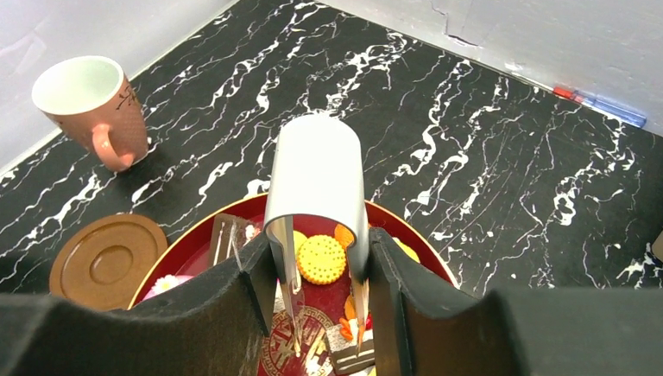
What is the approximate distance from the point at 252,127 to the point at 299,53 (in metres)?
0.154

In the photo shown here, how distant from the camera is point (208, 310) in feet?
0.229

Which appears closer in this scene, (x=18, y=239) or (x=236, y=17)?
(x=18, y=239)

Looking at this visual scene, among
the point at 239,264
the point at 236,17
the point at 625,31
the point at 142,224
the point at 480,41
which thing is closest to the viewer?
the point at 239,264

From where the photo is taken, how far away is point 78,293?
35.2cm

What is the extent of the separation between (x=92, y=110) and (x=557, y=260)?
480 millimetres

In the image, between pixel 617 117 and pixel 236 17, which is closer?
pixel 617 117

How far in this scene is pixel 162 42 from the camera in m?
0.594

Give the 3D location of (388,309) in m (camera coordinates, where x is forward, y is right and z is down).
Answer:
(0.085, 0.013, 0.028)

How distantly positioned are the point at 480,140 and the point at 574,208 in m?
0.132

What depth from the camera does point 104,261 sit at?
37.2 centimetres

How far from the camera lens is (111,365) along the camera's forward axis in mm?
44

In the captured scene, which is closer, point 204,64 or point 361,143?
point 361,143

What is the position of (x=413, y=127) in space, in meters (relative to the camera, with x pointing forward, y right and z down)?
(0.476, 0.106, -0.077)

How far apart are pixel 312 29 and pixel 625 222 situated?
0.490 metres

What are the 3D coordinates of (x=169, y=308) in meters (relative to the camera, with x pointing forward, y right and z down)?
(0.071, -0.030, 0.022)

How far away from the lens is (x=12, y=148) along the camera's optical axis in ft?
1.571

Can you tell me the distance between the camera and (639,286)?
1.187 feet

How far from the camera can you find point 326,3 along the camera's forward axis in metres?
0.624

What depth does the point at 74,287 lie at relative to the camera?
13.96 inches

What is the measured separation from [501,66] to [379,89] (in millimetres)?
192

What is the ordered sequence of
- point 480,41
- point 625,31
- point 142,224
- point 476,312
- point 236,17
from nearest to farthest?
point 476,312 < point 142,224 < point 625,31 < point 480,41 < point 236,17
